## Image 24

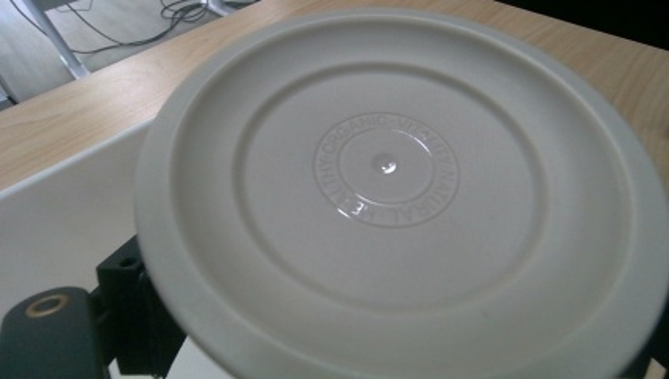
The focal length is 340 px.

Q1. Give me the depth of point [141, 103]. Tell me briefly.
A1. The depth is 29.5 cm.

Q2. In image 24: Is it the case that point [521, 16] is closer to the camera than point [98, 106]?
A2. No.

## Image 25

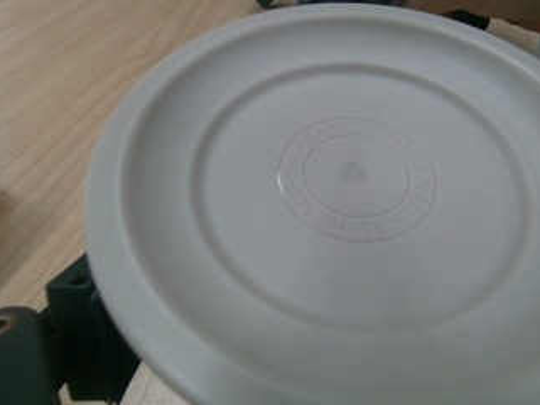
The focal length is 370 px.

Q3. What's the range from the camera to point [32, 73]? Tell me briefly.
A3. Looks like 23.0 cm.

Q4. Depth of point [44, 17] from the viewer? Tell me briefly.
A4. I'd say 26.5 cm.

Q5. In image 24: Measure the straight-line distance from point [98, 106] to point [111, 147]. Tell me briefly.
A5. Roughly 21.6 cm.

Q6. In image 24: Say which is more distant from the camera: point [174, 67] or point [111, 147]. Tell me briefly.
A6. The more distant is point [174, 67].

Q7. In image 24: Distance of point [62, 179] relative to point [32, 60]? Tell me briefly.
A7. It comes to 197.3 cm.

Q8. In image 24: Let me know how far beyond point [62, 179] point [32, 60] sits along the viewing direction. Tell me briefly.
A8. My estimate is 140.6 cm.

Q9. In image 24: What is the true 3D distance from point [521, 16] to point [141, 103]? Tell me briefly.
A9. About 39.0 cm, straight-line.

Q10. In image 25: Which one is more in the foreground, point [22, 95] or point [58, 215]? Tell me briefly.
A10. Closer: point [58, 215]

